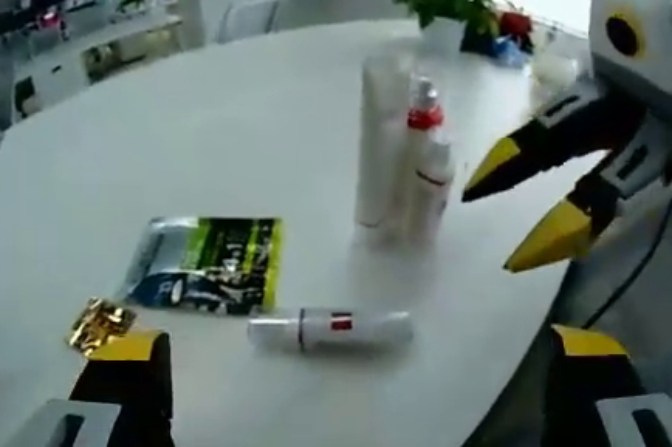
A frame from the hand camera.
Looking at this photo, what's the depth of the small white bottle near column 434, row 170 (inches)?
~10.7in

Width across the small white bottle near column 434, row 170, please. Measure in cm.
~3.5cm

